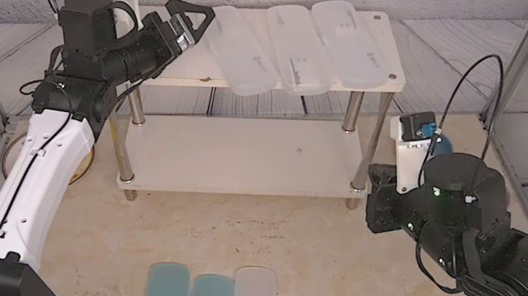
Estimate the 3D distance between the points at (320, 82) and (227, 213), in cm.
38.8
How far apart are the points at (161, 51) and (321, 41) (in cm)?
29.8
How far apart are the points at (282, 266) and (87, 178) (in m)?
0.449
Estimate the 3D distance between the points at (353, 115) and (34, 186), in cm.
74.7
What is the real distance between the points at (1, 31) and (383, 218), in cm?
87.3
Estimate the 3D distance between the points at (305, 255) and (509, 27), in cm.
64.6
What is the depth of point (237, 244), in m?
1.018
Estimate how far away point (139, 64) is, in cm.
68.8
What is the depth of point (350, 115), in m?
1.098
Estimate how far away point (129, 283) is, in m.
0.962
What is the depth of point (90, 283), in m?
0.965
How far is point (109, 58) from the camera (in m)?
0.659
